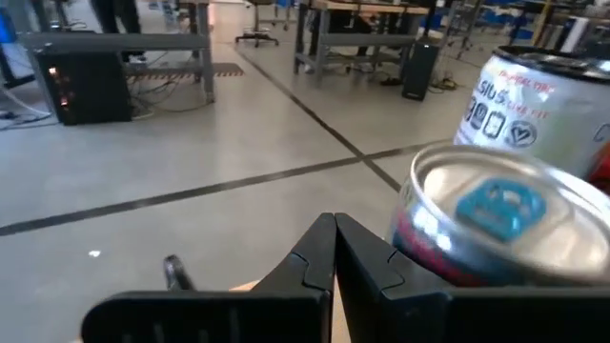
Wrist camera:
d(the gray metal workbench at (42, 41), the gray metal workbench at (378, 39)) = 114 inches
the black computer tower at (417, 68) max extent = 23 inches
